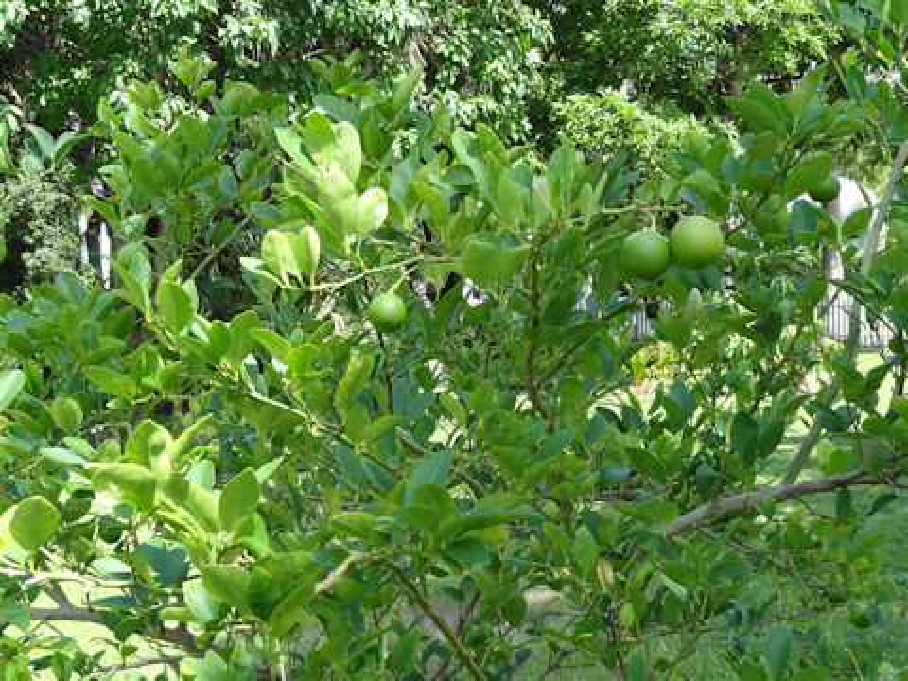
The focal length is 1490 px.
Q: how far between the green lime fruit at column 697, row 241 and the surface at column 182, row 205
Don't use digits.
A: Sixty-nine centimetres
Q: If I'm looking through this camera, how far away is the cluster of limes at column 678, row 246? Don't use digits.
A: One hundred thirty-three centimetres
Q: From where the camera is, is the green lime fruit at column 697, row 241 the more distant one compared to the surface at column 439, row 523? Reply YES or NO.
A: YES
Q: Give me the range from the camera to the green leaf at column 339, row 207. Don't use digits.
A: One hundred twenty-six centimetres
